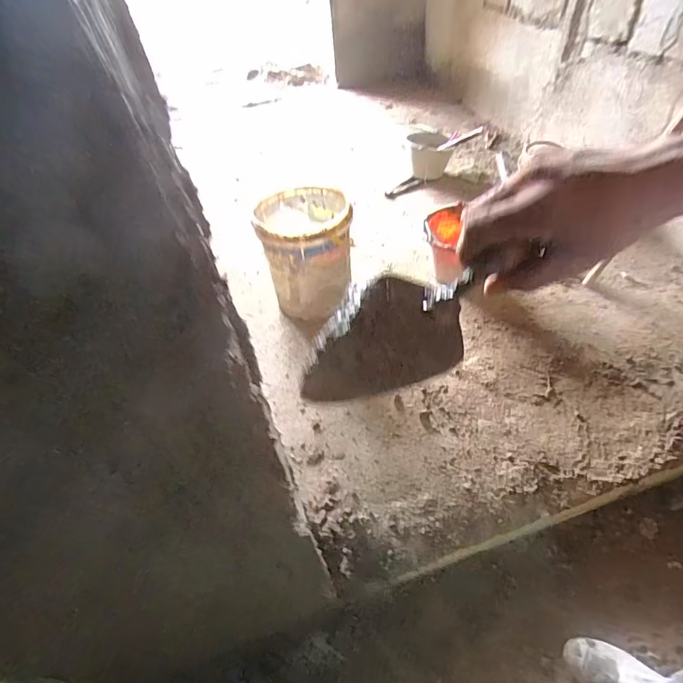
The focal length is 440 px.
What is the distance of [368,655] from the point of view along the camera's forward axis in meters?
1.012

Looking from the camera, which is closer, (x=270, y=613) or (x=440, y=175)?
(x=270, y=613)

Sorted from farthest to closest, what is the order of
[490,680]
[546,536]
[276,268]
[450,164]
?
[450,164], [276,268], [546,536], [490,680]

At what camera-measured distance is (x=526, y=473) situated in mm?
1129

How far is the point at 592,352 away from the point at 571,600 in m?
0.716

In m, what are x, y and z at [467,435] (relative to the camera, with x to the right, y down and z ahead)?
(0.347, 0.258, 1.213)

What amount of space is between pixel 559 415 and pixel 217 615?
102.3 centimetres

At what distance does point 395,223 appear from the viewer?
6.581 ft

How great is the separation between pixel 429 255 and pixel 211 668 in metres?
1.496

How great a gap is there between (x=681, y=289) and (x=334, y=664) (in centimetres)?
162.4

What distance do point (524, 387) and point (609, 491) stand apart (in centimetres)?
34.6

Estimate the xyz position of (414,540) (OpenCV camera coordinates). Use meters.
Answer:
(0.173, 0.468, 1.036)

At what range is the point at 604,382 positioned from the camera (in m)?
1.312

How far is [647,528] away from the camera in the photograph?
1.148 metres

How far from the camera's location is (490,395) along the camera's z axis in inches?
51.27

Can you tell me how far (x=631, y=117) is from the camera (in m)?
1.775

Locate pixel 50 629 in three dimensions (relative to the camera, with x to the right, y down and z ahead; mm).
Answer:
(-562, 557, 850)

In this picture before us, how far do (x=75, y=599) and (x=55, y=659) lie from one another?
0.099 m

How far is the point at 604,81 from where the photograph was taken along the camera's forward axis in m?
1.928

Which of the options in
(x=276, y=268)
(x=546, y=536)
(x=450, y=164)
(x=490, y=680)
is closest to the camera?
(x=490, y=680)

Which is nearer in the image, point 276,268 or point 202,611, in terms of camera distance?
point 202,611

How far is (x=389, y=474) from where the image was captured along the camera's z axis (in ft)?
3.774

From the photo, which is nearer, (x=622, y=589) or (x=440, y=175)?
(x=622, y=589)
